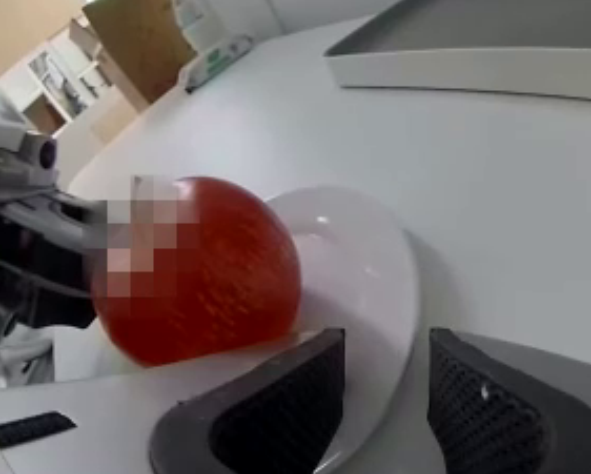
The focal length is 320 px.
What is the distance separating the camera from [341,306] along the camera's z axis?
14.5cm

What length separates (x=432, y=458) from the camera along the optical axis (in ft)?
0.301

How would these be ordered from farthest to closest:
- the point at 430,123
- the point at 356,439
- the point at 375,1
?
the point at 375,1 > the point at 430,123 > the point at 356,439

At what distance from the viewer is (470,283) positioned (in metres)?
0.117

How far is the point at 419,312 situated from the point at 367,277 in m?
0.030

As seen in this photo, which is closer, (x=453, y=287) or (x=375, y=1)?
(x=453, y=287)

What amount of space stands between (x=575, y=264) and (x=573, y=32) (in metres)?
0.201

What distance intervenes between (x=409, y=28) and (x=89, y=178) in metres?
0.734

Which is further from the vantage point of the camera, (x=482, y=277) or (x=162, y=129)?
(x=162, y=129)

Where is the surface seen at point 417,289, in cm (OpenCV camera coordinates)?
(4.8, 2.3, 12.3)

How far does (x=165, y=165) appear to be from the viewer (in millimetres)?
426

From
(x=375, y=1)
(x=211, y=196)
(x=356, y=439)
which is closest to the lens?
(x=356, y=439)

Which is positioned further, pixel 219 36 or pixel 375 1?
pixel 219 36

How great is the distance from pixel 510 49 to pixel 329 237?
156 millimetres

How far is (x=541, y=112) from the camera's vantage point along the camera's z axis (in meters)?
0.138

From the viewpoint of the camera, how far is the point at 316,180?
21.7 centimetres

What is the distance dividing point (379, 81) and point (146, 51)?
3.569 ft

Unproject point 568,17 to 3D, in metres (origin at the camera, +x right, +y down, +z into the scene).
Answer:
(0.219, -0.177, 0.158)

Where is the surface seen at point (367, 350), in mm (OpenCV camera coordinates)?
(27, 46, 124)

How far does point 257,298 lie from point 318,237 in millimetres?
63

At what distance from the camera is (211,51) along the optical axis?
26.22 inches

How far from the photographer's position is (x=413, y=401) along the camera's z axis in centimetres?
10.6

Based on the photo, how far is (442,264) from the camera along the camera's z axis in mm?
129
